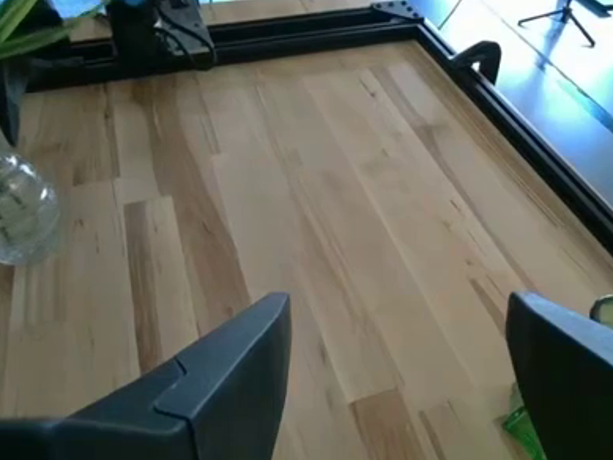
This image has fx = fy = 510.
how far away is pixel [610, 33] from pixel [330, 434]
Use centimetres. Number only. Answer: 302.0
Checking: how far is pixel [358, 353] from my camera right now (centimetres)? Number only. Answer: 38.2
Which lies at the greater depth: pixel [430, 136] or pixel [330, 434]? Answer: pixel [430, 136]
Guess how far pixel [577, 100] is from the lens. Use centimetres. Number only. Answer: 217.0
